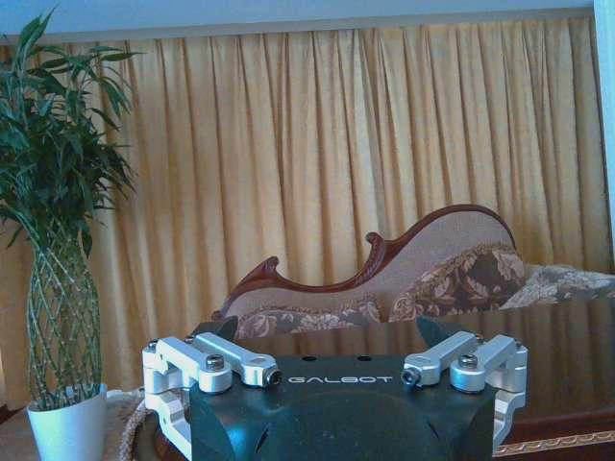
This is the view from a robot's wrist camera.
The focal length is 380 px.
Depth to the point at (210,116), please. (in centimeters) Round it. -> Approximately 251 cm.
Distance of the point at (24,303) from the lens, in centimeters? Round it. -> Depth: 233 cm.
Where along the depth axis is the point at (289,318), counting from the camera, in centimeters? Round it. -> It's about 177 cm away.
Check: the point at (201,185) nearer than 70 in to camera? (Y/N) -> N.
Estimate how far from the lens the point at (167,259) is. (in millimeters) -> Maybe 2495 mm.
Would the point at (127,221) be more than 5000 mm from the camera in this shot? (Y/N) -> N.
